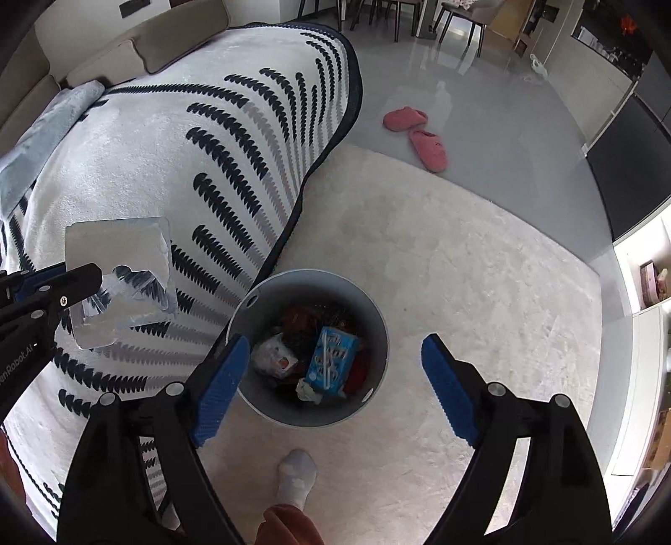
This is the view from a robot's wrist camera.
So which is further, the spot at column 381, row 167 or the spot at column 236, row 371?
That would be the spot at column 381, row 167.

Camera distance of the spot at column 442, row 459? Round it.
Roughly 49 cm.

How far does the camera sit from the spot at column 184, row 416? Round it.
Estimated at 6 cm.

